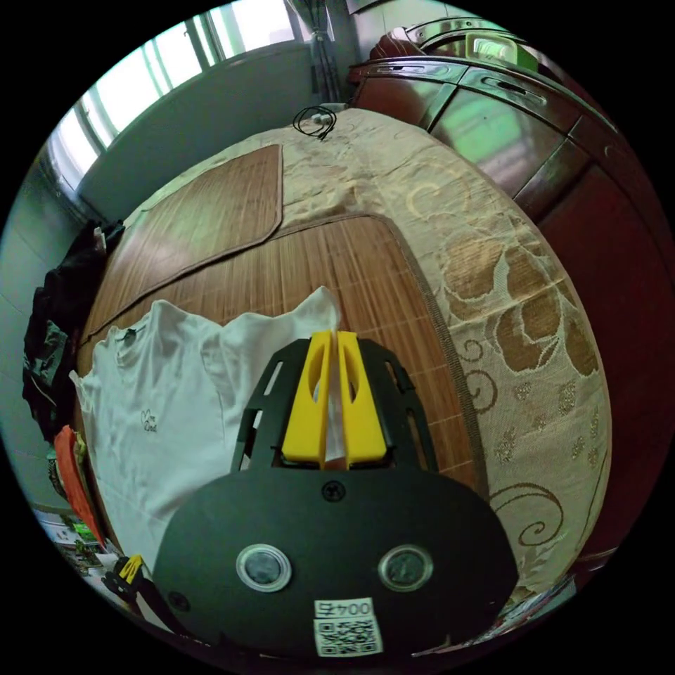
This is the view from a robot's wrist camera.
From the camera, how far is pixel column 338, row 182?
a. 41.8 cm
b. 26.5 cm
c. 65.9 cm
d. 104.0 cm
a
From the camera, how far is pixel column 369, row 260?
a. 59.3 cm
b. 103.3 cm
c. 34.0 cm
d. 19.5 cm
c
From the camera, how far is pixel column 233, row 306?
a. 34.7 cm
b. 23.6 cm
a
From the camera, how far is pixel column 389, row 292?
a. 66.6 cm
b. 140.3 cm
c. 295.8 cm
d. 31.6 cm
d
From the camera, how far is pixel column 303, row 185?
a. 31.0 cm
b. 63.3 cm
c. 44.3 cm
c
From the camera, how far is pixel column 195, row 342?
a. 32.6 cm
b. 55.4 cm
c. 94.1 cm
a
